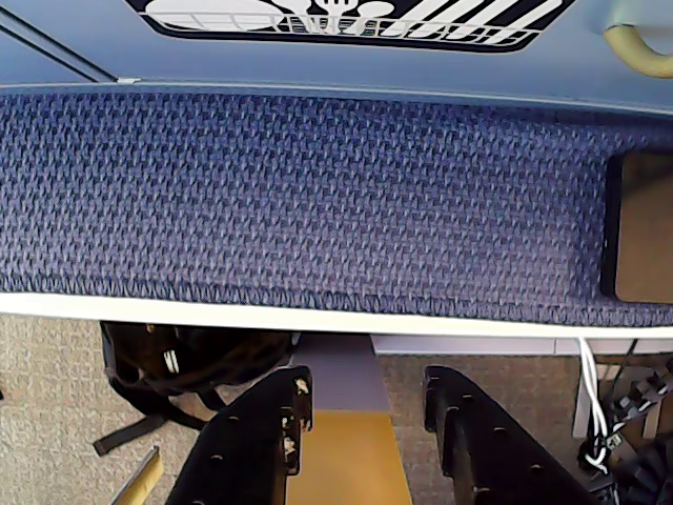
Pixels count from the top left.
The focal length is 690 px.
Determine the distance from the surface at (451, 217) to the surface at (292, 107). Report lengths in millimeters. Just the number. 98
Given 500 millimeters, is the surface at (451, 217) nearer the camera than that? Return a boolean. True
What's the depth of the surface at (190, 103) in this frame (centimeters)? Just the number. 34.7
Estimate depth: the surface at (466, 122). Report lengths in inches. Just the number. 13.8
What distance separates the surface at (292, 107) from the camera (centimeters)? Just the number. 34.9
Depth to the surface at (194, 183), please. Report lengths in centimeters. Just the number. 35.1
